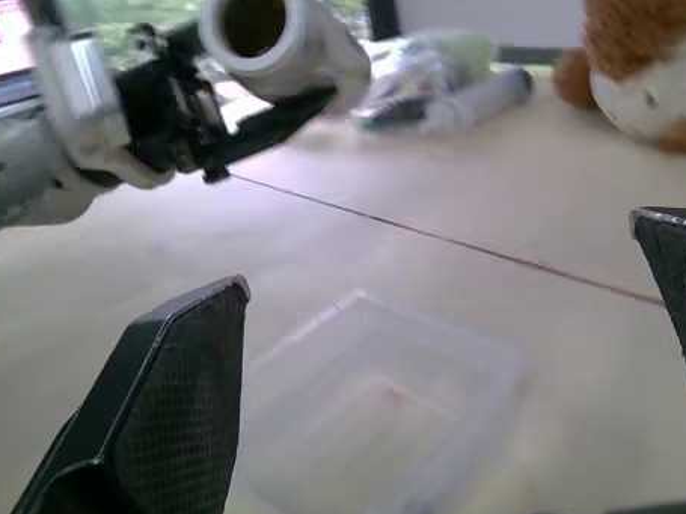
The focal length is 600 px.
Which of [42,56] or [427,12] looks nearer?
[42,56]

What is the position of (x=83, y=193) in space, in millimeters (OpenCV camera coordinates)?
(-142, -35, 335)

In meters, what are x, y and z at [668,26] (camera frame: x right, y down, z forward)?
(0.223, -0.158, 0.386)

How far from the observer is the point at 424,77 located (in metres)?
0.636

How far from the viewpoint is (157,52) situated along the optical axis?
28.4cm

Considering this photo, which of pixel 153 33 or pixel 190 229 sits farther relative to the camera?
pixel 190 229

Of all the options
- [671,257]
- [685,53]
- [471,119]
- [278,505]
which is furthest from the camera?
[471,119]

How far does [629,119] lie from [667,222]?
42.4 cm

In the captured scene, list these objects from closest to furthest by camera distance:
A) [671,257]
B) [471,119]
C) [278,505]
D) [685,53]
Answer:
[671,257] → [278,505] → [685,53] → [471,119]

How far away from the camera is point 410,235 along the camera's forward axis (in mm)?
433

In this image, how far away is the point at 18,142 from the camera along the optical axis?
0.309m

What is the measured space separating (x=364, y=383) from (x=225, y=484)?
211mm

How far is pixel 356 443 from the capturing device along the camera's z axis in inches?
10.11

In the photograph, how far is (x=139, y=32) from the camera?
293mm

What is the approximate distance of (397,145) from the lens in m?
0.603

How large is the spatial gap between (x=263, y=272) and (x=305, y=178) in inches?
6.83

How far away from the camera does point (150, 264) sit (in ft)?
1.455

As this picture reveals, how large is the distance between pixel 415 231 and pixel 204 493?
0.375 metres

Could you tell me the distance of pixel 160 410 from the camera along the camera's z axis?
0.072 m

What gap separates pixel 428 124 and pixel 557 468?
1.487ft

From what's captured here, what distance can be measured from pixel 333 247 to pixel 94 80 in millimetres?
206

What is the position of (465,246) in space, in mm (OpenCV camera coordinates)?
(85, -8, 411)

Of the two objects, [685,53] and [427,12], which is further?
[427,12]
